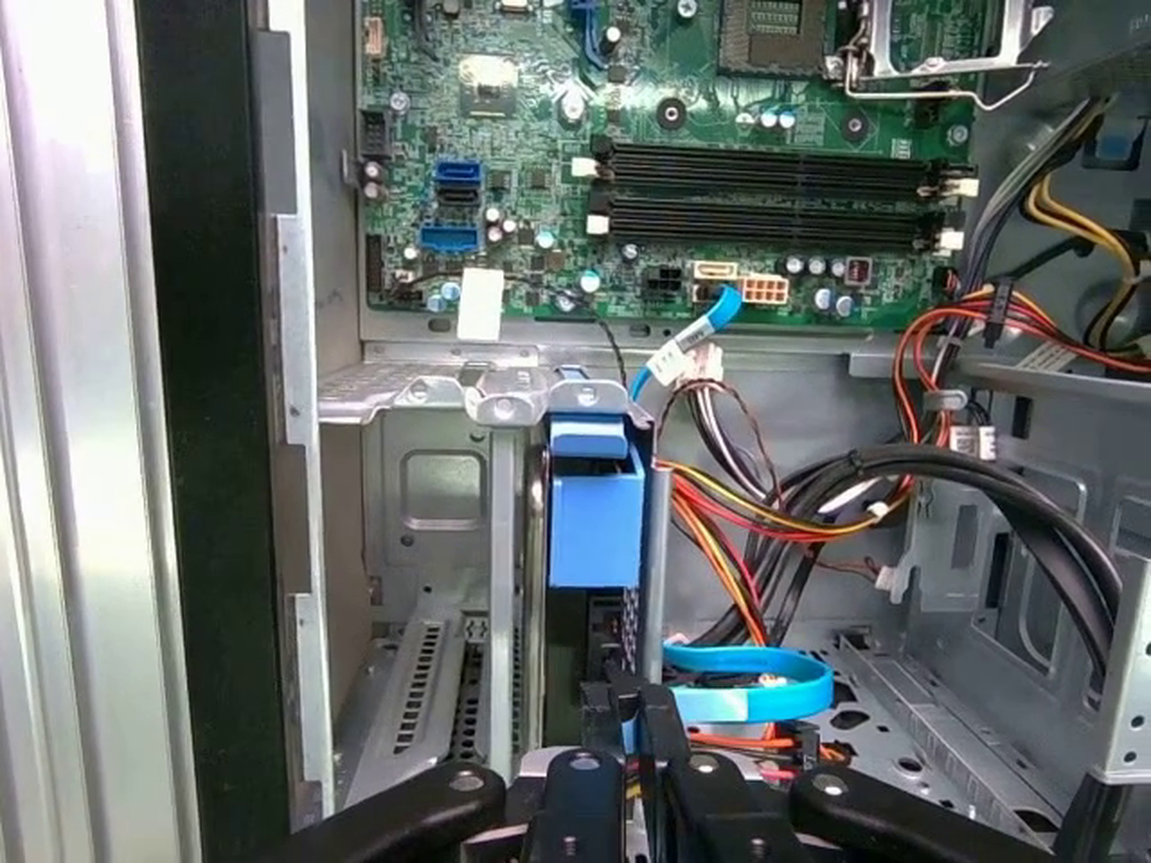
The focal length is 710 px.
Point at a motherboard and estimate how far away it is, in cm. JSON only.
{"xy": [633, 157], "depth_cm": 28.1}
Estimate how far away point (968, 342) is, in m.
0.30
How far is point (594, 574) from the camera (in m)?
0.17
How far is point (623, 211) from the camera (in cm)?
28.4
